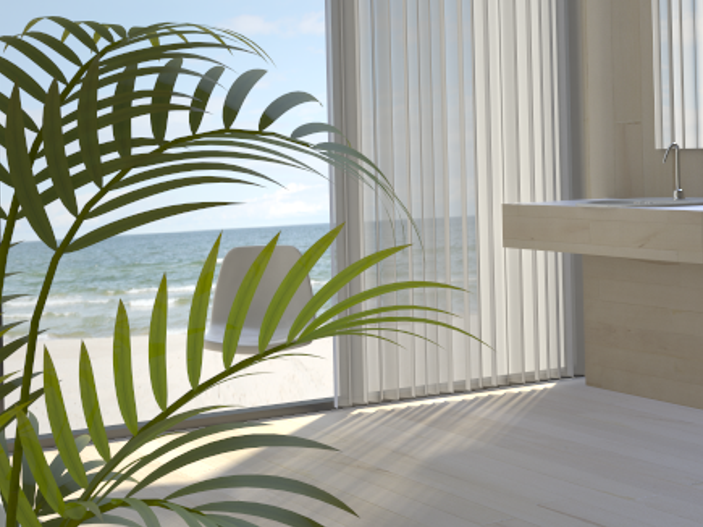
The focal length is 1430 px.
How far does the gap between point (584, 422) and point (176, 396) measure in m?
11.0

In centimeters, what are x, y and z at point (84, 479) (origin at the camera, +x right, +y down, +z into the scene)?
(-24, 20, 137)

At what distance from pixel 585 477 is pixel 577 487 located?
0.12m

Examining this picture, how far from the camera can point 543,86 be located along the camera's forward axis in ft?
19.4

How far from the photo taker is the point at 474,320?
19.0 feet

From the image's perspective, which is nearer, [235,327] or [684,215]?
[235,327]

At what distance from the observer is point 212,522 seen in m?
1.16

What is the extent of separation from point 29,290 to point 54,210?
2.79 feet

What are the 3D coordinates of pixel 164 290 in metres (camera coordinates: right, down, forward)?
(-0.16, 0.02, 1.27)

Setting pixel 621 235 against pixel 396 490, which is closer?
pixel 396 490

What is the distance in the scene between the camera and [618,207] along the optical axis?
5.07 m

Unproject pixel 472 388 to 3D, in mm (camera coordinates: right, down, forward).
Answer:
(500, 513, 5926)

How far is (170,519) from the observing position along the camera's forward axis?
4.08 meters

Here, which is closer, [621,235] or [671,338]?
[621,235]

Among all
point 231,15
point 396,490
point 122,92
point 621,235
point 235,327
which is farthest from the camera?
point 231,15

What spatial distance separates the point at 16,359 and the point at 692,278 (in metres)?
11.1

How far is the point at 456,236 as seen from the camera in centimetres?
574

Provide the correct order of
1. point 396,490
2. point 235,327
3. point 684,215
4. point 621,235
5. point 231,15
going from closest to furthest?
point 235,327 < point 396,490 < point 684,215 < point 621,235 < point 231,15

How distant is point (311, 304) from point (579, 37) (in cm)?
482

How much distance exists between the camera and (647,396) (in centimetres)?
561

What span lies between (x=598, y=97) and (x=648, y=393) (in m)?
1.27

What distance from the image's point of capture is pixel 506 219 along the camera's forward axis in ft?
18.7

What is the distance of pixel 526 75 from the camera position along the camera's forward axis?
5839 mm
